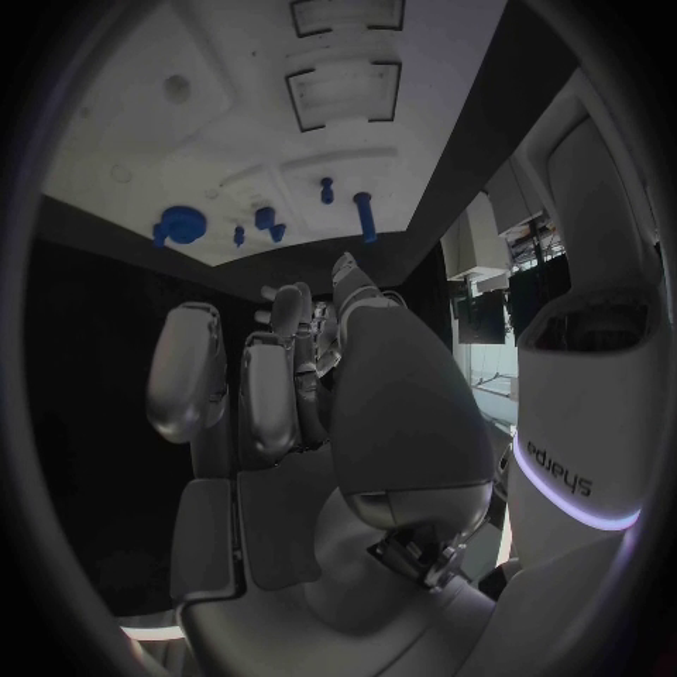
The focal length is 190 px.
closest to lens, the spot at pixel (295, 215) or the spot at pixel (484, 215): The spot at pixel (295, 215).
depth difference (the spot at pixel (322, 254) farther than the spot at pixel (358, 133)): 261 millimetres.
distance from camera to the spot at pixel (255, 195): 178 millimetres.
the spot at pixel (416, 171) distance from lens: 169 millimetres.
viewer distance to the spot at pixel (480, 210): 1185 millimetres.
